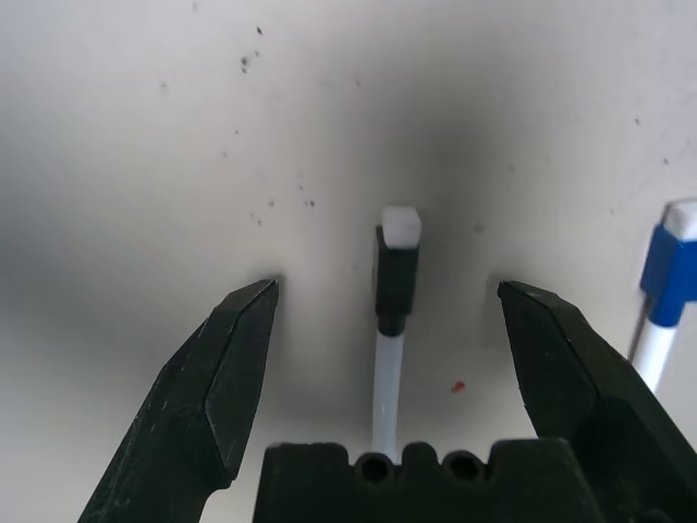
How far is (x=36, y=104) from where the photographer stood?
98mm

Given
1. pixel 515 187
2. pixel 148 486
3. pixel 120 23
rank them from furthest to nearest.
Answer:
pixel 515 187 → pixel 120 23 → pixel 148 486

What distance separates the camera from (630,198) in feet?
0.38

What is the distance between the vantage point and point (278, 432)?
0.524 feet

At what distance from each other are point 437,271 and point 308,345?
0.156 feet

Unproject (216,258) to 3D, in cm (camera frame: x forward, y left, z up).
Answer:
(12.1, 3.6, 0.0)

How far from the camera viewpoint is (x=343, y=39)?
3.68 inches

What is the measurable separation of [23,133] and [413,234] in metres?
0.10

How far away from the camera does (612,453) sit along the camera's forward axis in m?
0.08

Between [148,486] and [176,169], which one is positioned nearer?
[148,486]

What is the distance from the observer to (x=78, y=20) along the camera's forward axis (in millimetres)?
90

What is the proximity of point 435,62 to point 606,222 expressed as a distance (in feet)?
0.22

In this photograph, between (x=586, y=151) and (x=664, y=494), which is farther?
(x=586, y=151)

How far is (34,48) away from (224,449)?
0.307 ft

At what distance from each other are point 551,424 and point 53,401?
0.16 m

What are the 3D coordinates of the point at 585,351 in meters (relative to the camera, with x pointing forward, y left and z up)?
(0.086, -0.049, -0.019)

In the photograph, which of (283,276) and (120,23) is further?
(283,276)

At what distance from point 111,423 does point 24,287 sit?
61 mm

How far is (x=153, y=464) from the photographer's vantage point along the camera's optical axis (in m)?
0.07

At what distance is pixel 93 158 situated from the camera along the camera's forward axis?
105 millimetres

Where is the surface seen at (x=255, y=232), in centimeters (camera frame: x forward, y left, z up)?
(11.7, 2.4, 0.7)

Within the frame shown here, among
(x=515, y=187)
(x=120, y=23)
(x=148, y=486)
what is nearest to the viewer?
(x=148, y=486)

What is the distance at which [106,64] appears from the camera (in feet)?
0.31
